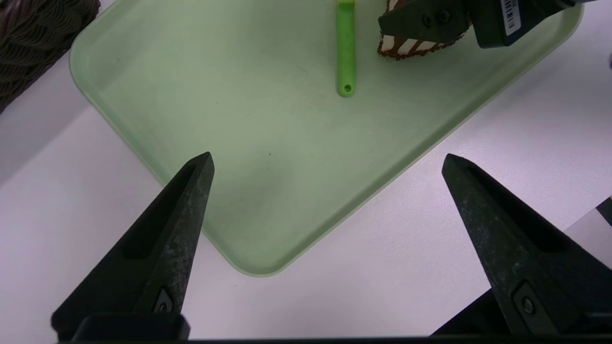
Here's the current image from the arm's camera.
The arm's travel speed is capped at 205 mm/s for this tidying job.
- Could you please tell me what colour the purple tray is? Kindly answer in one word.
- Green.
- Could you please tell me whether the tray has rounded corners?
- Yes, the tray's corners are rounded.
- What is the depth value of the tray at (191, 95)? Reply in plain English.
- 10.8 inches from the camera.
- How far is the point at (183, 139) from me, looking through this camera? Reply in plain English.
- That's 10.9 inches.
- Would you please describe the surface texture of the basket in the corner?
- The basket has a woven, wicker-like texture.
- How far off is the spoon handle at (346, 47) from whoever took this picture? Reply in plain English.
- It's about 10.3 inches away.
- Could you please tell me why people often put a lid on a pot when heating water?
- A lid traps heat and steam, so the water heats up faster.
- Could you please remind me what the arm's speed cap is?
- 205 mm/s.
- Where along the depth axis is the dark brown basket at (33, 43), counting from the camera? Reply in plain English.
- 8.8 inches.
